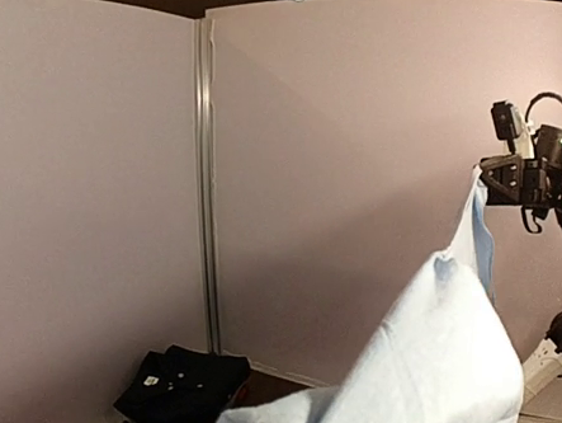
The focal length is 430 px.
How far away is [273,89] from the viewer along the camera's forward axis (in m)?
0.995

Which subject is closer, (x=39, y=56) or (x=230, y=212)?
(x=39, y=56)

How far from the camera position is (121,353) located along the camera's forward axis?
90.7 cm

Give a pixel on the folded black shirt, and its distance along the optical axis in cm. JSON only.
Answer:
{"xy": [180, 385], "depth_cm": 88.8}

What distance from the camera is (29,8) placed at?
0.623 meters

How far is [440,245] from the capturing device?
875 mm

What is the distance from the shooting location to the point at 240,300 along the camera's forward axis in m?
1.164

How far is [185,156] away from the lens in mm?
1067

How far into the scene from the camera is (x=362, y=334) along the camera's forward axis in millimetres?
1003

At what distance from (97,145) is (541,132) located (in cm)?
80.4

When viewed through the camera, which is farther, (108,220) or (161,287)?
(161,287)

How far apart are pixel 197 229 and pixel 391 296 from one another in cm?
53.6

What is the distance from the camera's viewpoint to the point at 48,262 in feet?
2.394

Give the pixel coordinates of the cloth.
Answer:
(421, 400)

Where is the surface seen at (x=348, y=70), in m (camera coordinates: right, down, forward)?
(0.148, -0.310, 0.900)

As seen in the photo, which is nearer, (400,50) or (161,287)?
(400,50)

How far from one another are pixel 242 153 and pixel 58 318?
58.9cm

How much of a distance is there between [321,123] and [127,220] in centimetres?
48.7

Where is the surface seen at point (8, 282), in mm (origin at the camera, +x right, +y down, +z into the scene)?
(-488, 124, 651)
